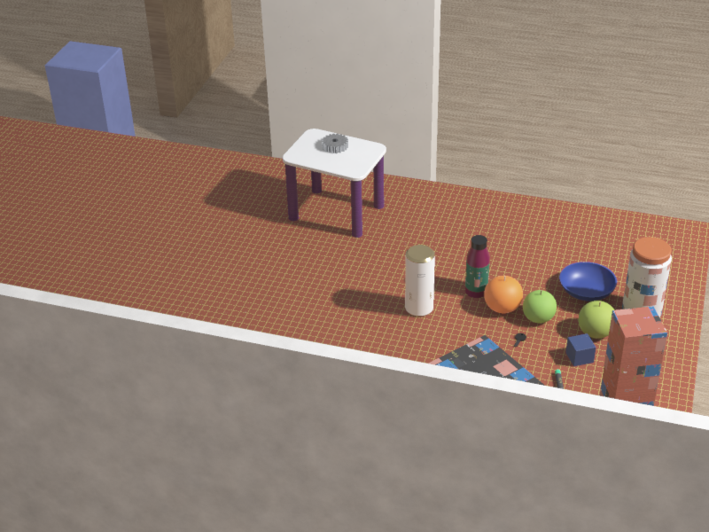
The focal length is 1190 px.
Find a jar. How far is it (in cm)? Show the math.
Position in the image: (647, 274)
Opposite edges: (628, 271), (668, 279)
Span in pixels = sqrt((668 - 628)**2 + (279 - 271)**2) = 41 px
Actual span ~ 7.2 cm
Depth = focal length * actual span / span in pixels = 1190 * 7.2 / 41 = 209.0 cm
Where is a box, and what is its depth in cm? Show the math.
Position in the image: (634, 355)
Opposite edges: (606, 349), (662, 357)
Span in pixels = sqrt((662 - 606)**2 + (357 - 349)**2) = 57 px
Actual span ~ 9.1 cm
Depth = focal length * actual span / span in pixels = 1190 * 9.1 / 57 = 190.0 cm
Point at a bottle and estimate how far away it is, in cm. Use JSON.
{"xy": [477, 267], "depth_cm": 221.7}
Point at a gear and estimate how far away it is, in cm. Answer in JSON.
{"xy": [335, 143], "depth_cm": 240.2}
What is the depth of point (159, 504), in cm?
162.7
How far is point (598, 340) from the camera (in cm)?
216.1
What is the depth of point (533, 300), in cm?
217.3
